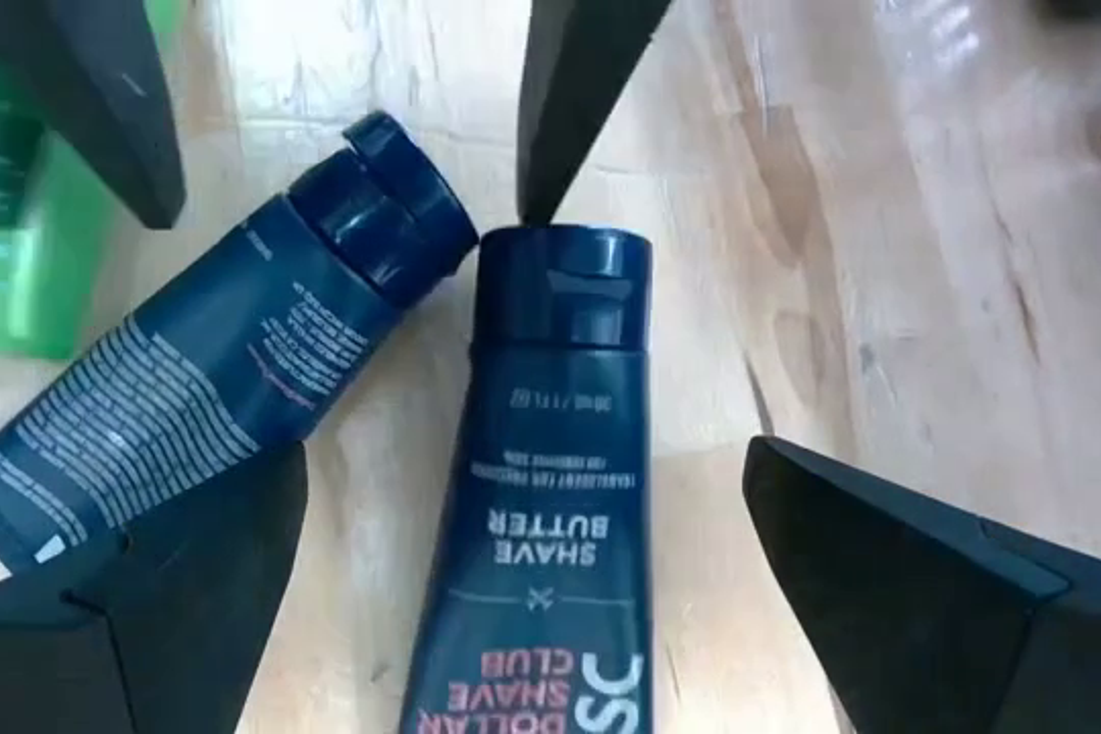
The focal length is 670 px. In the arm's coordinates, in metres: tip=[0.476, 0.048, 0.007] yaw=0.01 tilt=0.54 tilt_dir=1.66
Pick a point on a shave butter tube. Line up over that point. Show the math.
Shave butter tube: at (531, 508)
Going straight down, the gripper lands at: (541, 477)
Gap right in the image ≈ -0.002 m
Gap up in the image ≈ -0.004 m
Image right, in the arm's axes = (cos(yaw), sin(yaw)) = (cos(0.01), sin(0.01)) = (1.000, 0.010)
Image up, in the arm's axes = (-sin(yaw), cos(yaw)) = (-0.010, 1.000)
Move = gap right × image right + gap up × image up = -0.002 × (1.000, 0.010) + (-0.004) × (-0.010, 1.000) = (-0.002, -0.004) m
New position = tip + move = (0.476, 0.048) + (-0.002, -0.004) = (0.474, 0.044) m
Distance to move = √((-0.002)² + (-0.004)²) = 0.004 m
Lined up to begin with (within 0.02 m)? 0.004 < 0.02, so yes
